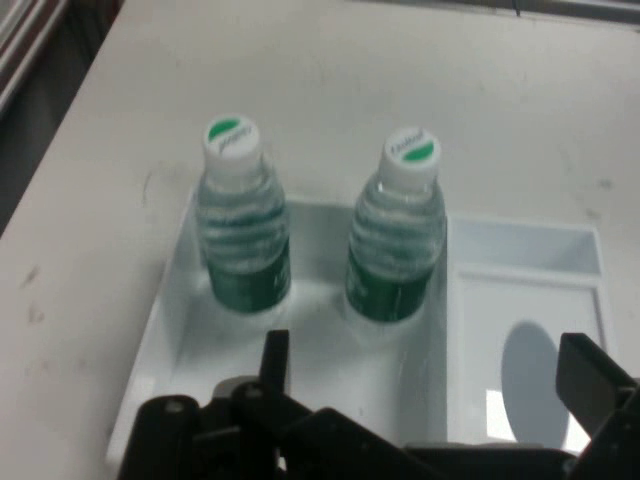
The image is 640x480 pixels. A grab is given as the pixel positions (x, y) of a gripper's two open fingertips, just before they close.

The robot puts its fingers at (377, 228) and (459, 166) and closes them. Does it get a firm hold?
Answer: Yes

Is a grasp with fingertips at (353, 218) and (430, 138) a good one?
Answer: Yes

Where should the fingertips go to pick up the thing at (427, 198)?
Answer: [[351, 185], [455, 204]]

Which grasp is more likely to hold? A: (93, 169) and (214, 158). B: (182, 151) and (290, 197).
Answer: B

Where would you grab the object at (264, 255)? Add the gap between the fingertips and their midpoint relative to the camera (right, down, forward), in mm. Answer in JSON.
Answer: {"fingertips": [[173, 165], [293, 191]], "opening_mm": 73, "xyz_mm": [-51, -35, 350]}

